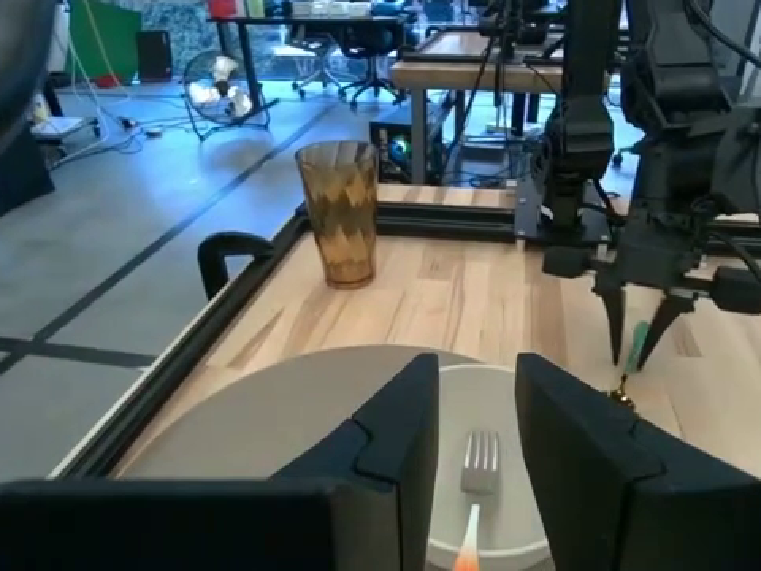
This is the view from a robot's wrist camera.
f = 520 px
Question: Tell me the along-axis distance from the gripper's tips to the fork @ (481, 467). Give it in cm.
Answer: The fork @ (481, 467): 22.3 cm.

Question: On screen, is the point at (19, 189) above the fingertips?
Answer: Yes.

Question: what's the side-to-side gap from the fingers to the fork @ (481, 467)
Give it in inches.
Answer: Around 1.0 in to the right.

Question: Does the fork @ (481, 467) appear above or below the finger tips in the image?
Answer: The fork @ (481, 467) appears below the finger tips in the image.

